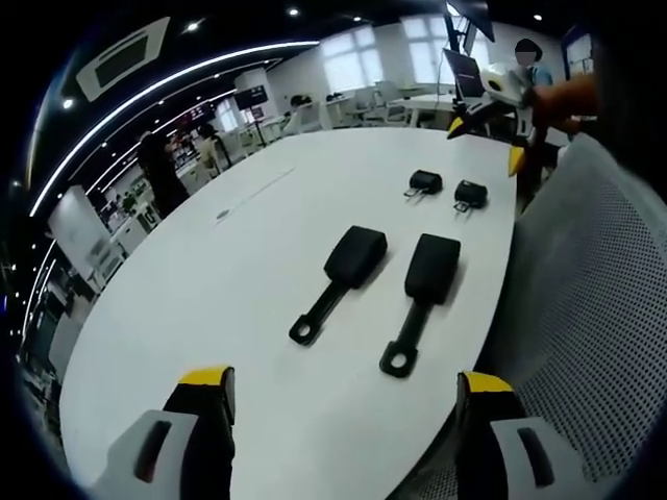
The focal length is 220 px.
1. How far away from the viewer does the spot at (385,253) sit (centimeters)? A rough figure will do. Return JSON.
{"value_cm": 27}
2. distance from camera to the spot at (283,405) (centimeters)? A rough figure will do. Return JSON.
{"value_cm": 18}
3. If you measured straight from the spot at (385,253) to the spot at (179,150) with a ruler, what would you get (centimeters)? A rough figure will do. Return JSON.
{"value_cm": 464}
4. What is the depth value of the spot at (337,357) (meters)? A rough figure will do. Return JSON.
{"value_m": 0.20}
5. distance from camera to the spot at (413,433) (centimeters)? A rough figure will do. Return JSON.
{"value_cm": 14}
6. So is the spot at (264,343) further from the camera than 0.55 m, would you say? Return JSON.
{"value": false}
